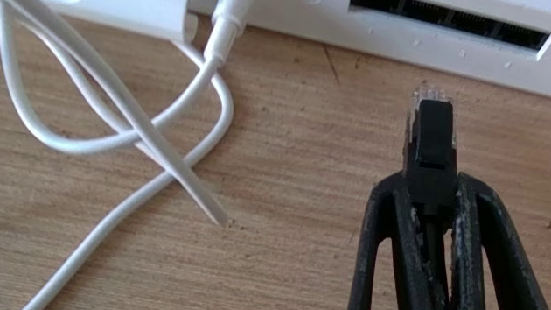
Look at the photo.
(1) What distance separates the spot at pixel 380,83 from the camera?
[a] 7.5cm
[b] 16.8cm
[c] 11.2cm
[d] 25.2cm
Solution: [b]
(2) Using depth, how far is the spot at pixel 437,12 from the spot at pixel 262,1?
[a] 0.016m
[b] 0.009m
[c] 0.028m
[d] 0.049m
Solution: [d]
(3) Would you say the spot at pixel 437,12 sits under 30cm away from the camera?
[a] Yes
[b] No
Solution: [a]
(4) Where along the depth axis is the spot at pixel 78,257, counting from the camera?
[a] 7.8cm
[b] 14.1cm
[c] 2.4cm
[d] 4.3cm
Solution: [b]
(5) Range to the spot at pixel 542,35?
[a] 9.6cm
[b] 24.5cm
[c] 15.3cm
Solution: [c]
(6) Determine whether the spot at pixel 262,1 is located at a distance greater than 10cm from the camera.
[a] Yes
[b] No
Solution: [a]
